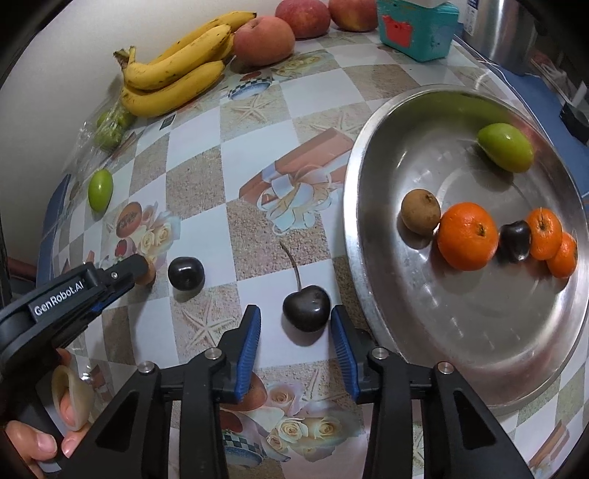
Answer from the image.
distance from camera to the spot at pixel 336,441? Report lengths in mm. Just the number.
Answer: 113
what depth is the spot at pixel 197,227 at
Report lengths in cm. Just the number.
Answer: 17.0
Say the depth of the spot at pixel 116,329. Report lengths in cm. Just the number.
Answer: 17.8
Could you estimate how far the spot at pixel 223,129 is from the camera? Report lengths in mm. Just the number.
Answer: 184
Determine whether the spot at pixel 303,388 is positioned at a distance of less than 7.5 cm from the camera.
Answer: Nope
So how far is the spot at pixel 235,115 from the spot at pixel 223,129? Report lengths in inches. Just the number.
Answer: 0.8
